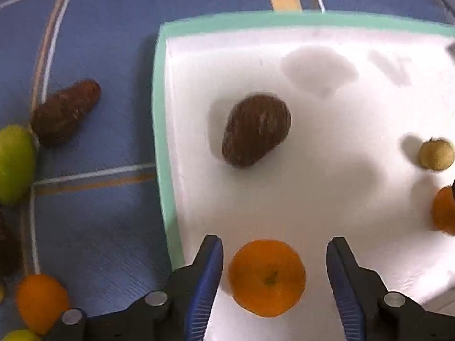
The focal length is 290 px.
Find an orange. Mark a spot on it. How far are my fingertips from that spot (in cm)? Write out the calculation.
Where the fingertips would meet: at (270, 241), depth ≈ 13.1 cm
Orange: at (267, 277), depth ≈ 12.7 cm
Forward = object depth − fingertip depth = 12.7 − 13.1 = -0.4 cm
Right of the fingertips ≈ -0.1 cm
Down from the fingertips ≈ 1.6 cm
Total distance = √(forward² + right² + down²) = √((-0.4)² + (-0.1)² + 1.6²) = 1.7 cm
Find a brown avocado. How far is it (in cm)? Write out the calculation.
Position in the image: (256, 130)
Opposite edges: (221, 153), (285, 102)
Span in pixels = √((285 − 221)² + (153 − 102)²) = 82 px
Actual span ≈ 4.5 cm
Distance from the camera = focal length × actual span ÷ span in pixels = 290 × 4.5 ÷ 82 = 15.9 cm
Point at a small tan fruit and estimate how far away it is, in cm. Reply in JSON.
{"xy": [437, 154], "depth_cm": 17.9}
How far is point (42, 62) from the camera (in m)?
0.178
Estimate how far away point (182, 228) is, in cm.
15.4
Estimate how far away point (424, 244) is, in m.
0.177
